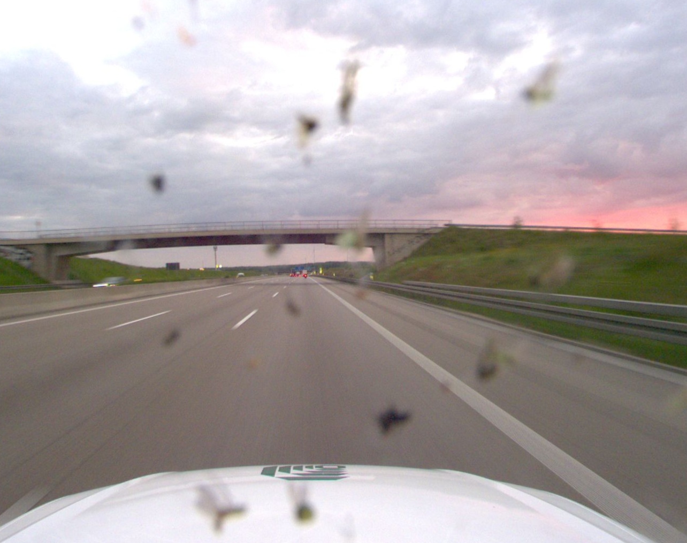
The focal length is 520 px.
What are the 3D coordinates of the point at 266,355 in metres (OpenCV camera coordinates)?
(-1.45, 1.50, 9.35)

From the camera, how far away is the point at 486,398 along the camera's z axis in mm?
6333

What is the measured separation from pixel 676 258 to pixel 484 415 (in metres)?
12.8

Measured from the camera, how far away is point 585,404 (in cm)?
605

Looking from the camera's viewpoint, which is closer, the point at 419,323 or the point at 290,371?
the point at 290,371

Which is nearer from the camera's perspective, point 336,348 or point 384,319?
point 336,348

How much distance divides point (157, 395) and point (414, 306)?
16.5 metres

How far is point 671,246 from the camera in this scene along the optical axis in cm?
1688

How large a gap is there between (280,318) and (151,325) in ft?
13.2

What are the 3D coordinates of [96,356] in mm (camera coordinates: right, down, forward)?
(-4596, 1548, 9181)

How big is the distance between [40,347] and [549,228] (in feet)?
217

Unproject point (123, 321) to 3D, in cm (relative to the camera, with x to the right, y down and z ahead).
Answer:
(-718, 157, 1619)

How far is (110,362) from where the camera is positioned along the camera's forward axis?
8.57 metres

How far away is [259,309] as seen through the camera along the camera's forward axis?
67.6 ft

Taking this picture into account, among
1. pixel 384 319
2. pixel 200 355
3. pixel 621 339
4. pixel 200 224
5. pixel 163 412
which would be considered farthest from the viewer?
pixel 200 224

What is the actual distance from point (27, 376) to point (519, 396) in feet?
22.3

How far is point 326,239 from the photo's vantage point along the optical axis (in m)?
67.9

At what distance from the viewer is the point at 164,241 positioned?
66140 millimetres

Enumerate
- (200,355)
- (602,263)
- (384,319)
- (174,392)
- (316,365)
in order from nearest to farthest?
(174,392), (316,365), (200,355), (384,319), (602,263)

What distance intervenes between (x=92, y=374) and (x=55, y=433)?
294 centimetres

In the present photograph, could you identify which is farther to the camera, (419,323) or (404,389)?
(419,323)

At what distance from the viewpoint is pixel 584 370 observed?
8104mm

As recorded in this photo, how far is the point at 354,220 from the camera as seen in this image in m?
66.8
